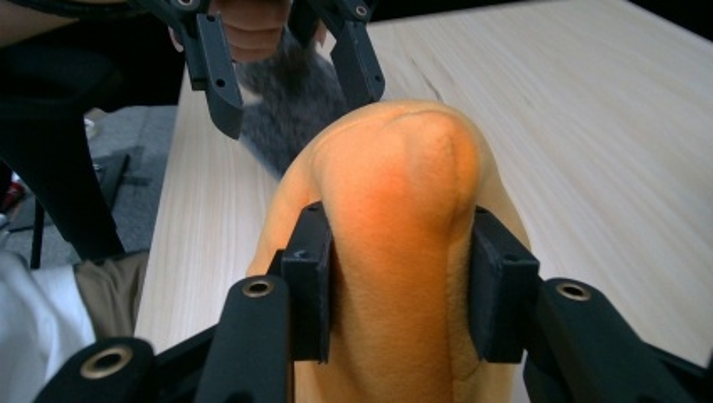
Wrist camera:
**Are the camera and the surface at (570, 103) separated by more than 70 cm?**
No.

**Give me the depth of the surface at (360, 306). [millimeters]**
I'd say 75 mm.

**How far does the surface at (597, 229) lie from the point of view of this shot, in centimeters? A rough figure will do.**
It's 25 cm away.

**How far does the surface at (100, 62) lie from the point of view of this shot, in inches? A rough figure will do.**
I'd say 14 in.

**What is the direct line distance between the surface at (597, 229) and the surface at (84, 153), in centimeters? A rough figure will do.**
Just about 51 cm.

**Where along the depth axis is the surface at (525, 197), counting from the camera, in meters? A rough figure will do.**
It's about 0.27 m away.

